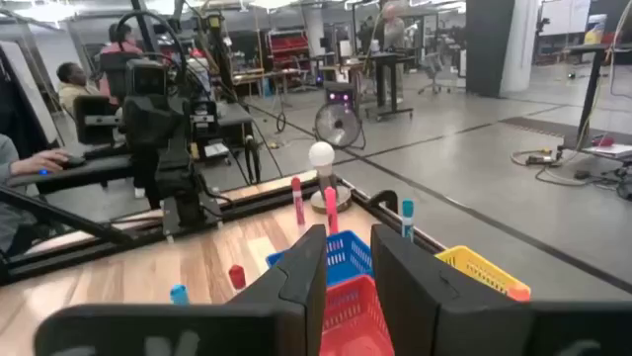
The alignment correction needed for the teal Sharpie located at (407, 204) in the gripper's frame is 12.9 cm right and 15.5 cm down.
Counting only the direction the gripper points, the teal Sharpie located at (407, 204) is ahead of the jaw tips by 35.7 cm.
